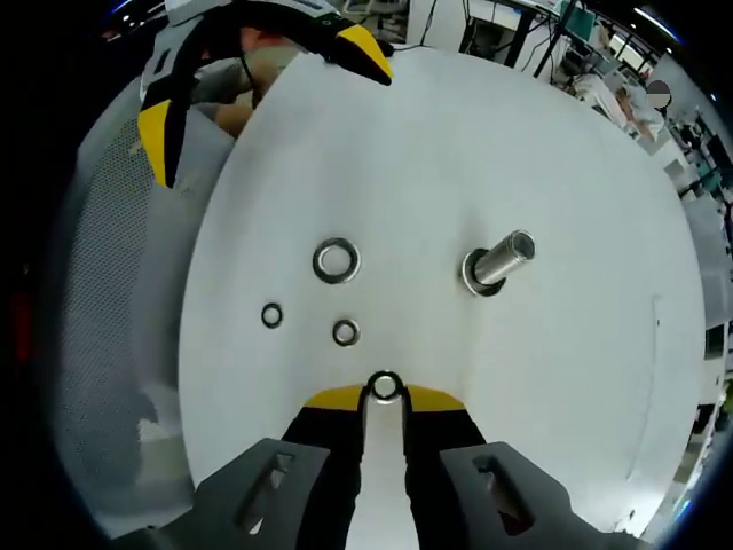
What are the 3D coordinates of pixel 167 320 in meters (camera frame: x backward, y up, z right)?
(-0.171, -0.039, -0.203)

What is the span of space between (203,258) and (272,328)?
97 millimetres

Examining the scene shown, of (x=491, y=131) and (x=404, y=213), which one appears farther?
(x=491, y=131)

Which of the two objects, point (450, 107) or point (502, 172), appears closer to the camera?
point (502, 172)

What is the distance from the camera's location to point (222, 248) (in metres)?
0.179

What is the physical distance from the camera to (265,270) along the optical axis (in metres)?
0.173

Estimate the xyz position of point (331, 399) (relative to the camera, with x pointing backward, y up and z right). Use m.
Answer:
(-0.086, -0.047, -0.017)

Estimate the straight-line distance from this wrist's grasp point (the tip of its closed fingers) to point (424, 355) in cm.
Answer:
4.5

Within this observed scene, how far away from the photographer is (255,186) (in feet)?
0.634

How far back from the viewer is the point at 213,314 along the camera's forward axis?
6.49 inches

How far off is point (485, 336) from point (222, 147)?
1.036 feet

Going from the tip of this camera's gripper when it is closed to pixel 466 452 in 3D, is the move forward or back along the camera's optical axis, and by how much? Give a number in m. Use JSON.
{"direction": "back", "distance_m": 0.073}

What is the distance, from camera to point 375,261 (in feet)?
0.573

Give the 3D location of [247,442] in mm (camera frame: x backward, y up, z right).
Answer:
(-140, -127, -100)

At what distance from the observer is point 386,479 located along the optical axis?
134 millimetres

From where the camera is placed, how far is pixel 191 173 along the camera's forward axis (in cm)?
17.7

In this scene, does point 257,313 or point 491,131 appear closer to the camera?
point 257,313

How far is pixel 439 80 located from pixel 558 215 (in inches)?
9.26

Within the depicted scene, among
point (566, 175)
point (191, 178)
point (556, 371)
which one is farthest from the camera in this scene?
point (566, 175)

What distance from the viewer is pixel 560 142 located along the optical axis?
0.717 ft

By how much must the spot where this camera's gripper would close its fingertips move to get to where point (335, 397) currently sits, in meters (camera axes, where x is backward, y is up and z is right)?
(0.037, 0.015, -0.020)

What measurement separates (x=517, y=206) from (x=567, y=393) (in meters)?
0.177

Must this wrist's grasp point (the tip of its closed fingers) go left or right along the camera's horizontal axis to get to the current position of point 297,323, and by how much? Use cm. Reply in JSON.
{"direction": "left", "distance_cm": 5.9}

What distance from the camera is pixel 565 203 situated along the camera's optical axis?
19.2 cm

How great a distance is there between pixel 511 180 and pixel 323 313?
0.687 ft

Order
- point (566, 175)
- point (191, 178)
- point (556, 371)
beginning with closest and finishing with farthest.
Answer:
1. point (556, 371)
2. point (191, 178)
3. point (566, 175)

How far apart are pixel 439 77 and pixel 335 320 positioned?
34.3 centimetres
